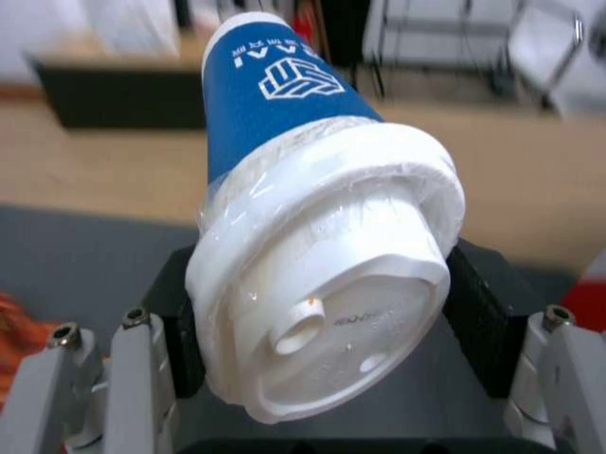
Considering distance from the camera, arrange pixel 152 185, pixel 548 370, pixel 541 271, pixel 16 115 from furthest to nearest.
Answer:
pixel 16 115
pixel 152 185
pixel 541 271
pixel 548 370

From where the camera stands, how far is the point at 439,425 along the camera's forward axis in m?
0.240

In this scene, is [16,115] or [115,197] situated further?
[16,115]

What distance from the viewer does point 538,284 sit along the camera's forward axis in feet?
1.053

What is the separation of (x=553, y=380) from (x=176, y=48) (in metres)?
0.467

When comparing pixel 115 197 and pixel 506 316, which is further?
pixel 115 197

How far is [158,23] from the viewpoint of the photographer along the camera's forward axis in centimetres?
40.9

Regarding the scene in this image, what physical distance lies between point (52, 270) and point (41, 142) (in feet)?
0.808

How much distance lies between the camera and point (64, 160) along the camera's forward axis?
45.0 cm

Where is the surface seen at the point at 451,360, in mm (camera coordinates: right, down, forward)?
(133, 90, 273)

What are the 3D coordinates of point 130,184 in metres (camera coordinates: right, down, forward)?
(-0.238, -0.044, 0.421)

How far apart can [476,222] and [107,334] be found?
416mm

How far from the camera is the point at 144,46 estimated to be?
416mm

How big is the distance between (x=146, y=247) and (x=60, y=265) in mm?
88

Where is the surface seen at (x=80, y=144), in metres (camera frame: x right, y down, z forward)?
(-0.351, -0.098, 0.479)

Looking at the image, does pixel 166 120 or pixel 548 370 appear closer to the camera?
pixel 548 370

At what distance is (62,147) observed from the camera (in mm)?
471

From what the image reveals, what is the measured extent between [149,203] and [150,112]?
116 millimetres

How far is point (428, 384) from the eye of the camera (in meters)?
0.260

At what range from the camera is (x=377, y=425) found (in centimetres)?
24.1

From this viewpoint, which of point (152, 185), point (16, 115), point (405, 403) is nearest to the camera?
point (405, 403)

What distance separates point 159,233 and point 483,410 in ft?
1.170

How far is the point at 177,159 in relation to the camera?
45.9 centimetres
